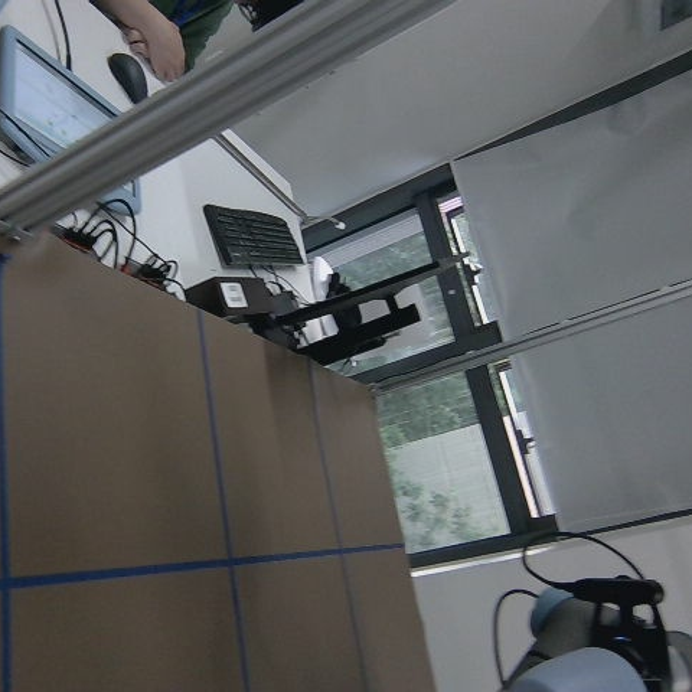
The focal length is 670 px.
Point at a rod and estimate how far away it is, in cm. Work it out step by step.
Pixel: (326, 32)
Endpoints: (195, 71), (226, 127)
Size in pixels = √((226 - 195)² + (127 - 71)²) = 64 px
Real size ≈ 5.6 cm
Distance from the camera = focal length · real size / size in pixels = 670 · 5.6 / 64 = 58.6 cm
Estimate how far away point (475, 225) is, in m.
3.136
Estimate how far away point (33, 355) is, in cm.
72.9
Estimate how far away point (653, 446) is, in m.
2.560
